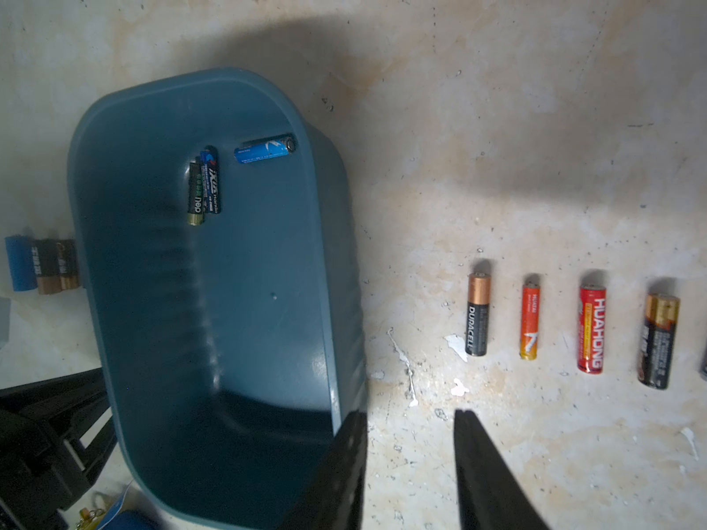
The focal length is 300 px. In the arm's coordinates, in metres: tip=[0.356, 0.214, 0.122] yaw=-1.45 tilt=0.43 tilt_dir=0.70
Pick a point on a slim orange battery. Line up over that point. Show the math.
Slim orange battery: pixel (531, 288)
Spot straight below the gripper: (444, 322)
Error right in the picture ≈ 0.052 m
Error up in the picture ≈ 0.027 m
Picture right, in the arm's axes = (cos(yaw), sin(yaw)) = (cos(-1.45), sin(-1.45)) = (0.121, -0.993)
Picture up, in the arm's axes = (-sin(yaw), cos(yaw)) = (0.993, 0.121)
Move = error right * picture right + error up * picture up = 0.052 * (0.121, -0.993) + 0.027 * (0.993, 0.121) = (0.033, -0.048) m
Target = tip + move = (0.356, 0.214) + (0.033, -0.048) = (0.389, 0.166) m
Distance to move = sqrt(0.033^2 + (-0.048)^2) = 0.058 m
Lined up already (within 0.02 m)? 0.058 >= 0.02, so no
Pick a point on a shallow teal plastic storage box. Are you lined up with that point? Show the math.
Shallow teal plastic storage box: pixel (227, 313)
Spot straight below the gripper: (444, 322)
Error right in the picture ≈ -0.172 m
Error up in the picture ≈ -0.005 m (measured parallel to the ground, though from here the point appears above the landing spot)
Picture right, in the arm's axes = (cos(yaw), sin(yaw)) = (cos(-1.45), sin(-1.45)) = (0.121, -0.993)
Picture up, in the arm's axes = (-sin(yaw), cos(yaw)) = (0.993, 0.121)
Move = error right * picture right + error up * picture up = -0.172 * (0.121, -0.993) + (-0.005) * (0.993, 0.121) = (-0.026, 0.170) m
Target = tip + move = (0.356, 0.214) + (-0.026, 0.170) = (0.330, 0.384) m
Distance to move = sqrt((-0.026)^2 + 0.170^2) = 0.172 m
Lined up (within 0.02 m)? 0.172 >= 0.02, so no
